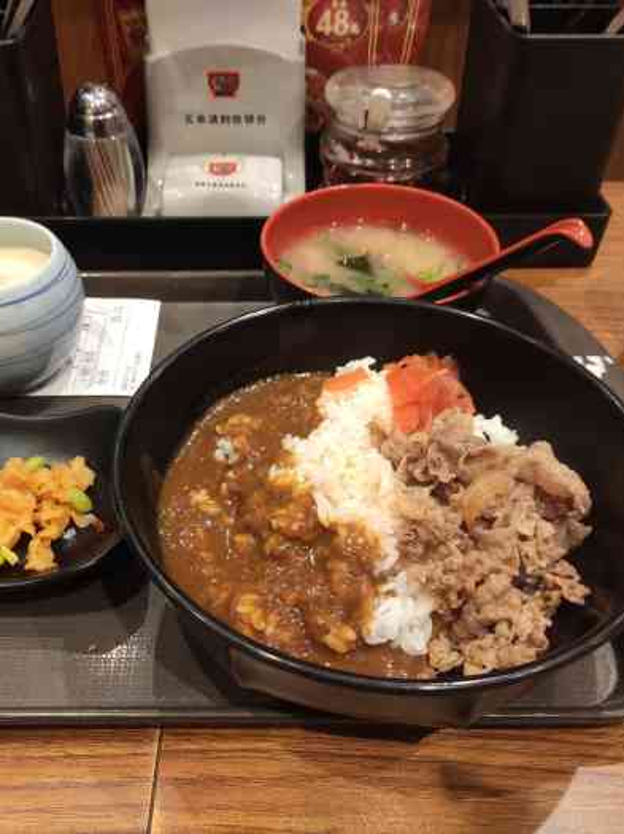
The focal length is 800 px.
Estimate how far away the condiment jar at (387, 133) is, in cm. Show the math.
Endpoints: (323, 98), (456, 98)
Actual span: about 8.6 cm
Span in pixels = 456 - 323 = 133 px
Distance = focal length * actual span / span in pixels = 800 * 8.6 / 133 = 51.7 cm
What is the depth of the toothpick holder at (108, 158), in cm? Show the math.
Endpoints: (103, 83), (102, 218)
Actual span: about 8.4 cm
Span in pixels = sqrt((103 - 102)^2 + (218 - 83)^2) = 135 px
Distance = focal length * actual span / span in pixels = 800 * 8.4 / 135 = 49.8 cm
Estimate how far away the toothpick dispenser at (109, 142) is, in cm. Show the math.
Endpoints: (103, 83), (103, 218)
Actual span: about 8.5 cm
Span in pixels = 218 - 83 = 135 px
Distance = focal length * actual span / span in pixels = 800 * 8.5 / 135 = 50.4 cm
